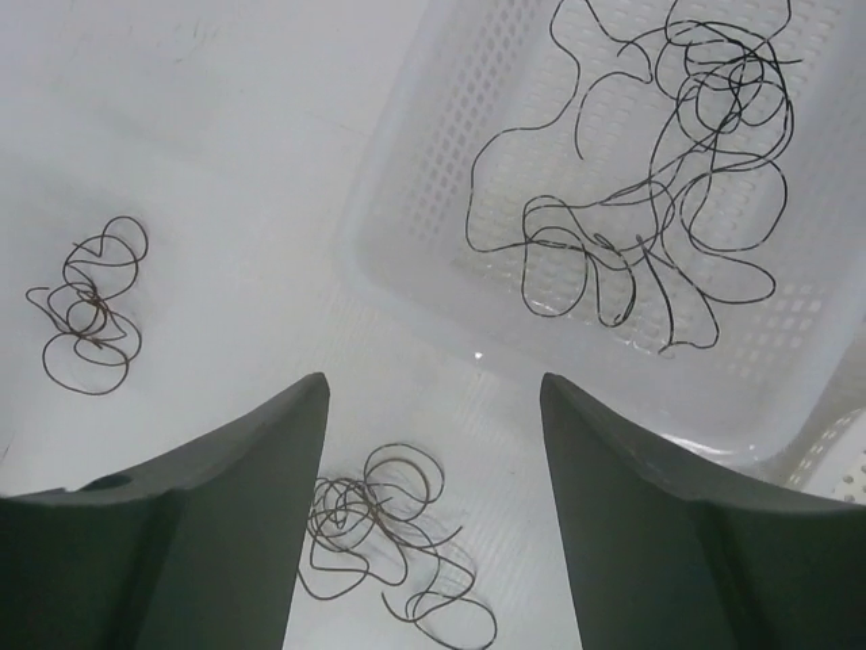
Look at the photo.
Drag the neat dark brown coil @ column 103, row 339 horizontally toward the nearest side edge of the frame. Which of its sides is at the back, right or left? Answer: right
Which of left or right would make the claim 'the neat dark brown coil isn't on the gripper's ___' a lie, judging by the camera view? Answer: left
